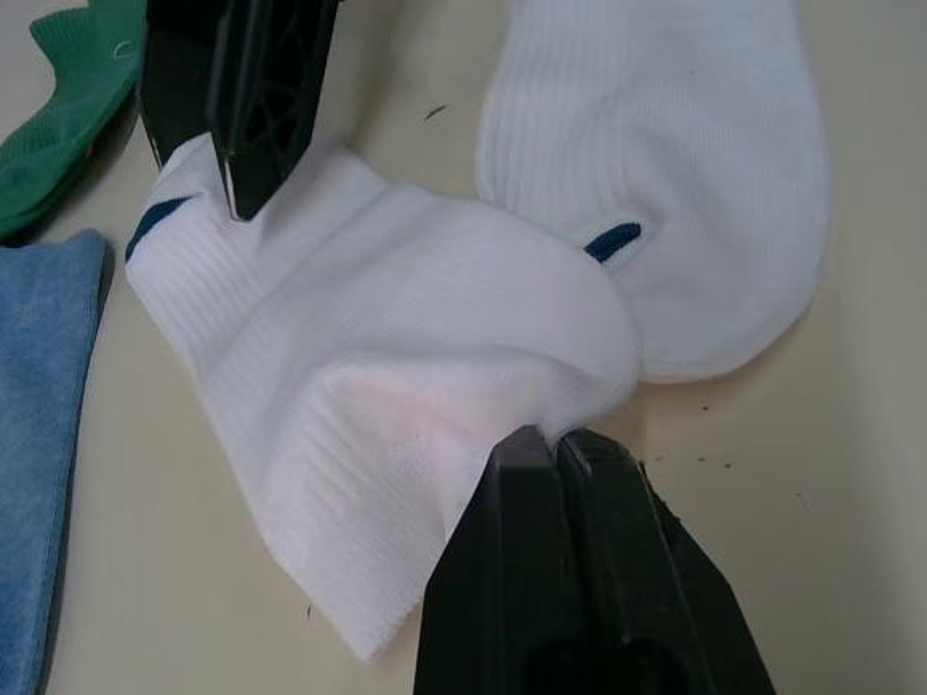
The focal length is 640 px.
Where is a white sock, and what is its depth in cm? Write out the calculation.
Position in the image: (662, 116)
Edges: (479, 189), (828, 189)
Span in the image = 828 − 479 = 349 px
Actual span ≈ 7.8 cm
Distance = focal length × actual span ÷ span in the image = 640 × 7.8 ÷ 349 = 14.3 cm
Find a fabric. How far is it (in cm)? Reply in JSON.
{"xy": [39, 289], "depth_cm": 23.2}
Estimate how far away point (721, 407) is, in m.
0.113
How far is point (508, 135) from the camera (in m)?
0.163
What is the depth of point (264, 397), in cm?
14.1
